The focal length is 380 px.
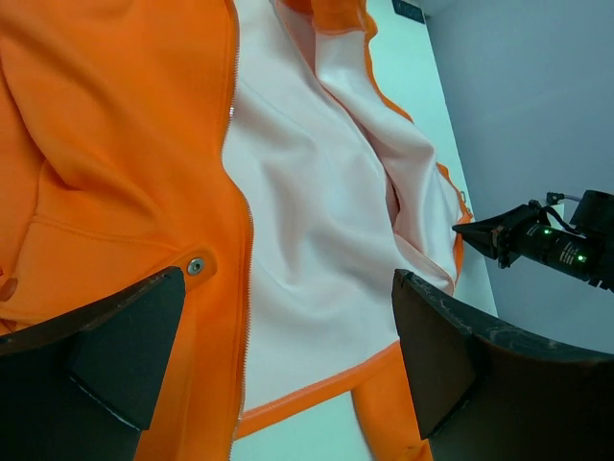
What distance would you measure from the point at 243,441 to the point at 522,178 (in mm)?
684

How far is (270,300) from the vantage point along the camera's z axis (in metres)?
0.385

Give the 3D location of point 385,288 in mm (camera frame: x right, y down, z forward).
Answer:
(113, 72, 499)

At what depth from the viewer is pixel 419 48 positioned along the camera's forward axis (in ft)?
2.343

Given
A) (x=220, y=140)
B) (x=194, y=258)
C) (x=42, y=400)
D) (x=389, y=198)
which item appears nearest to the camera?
(x=42, y=400)

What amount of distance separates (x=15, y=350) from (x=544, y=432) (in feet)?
0.303

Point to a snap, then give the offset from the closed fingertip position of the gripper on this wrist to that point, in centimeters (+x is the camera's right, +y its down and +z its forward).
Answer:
(195, 265), offset (-7.1, 0.6, 12.6)

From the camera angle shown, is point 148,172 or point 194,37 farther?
point 194,37

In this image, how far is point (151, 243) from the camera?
277 millimetres

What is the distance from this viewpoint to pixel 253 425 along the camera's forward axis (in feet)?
1.130

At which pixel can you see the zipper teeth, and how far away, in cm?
(250, 245), 34.6 cm

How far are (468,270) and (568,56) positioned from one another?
408mm

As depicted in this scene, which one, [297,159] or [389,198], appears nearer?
[297,159]

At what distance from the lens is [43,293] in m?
0.242

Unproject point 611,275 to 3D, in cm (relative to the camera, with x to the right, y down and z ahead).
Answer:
(39.8, 5.2, 47.5)

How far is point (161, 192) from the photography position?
29.7cm

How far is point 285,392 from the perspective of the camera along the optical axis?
385 millimetres

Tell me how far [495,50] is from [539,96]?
12.6 centimetres

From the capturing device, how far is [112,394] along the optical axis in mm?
95
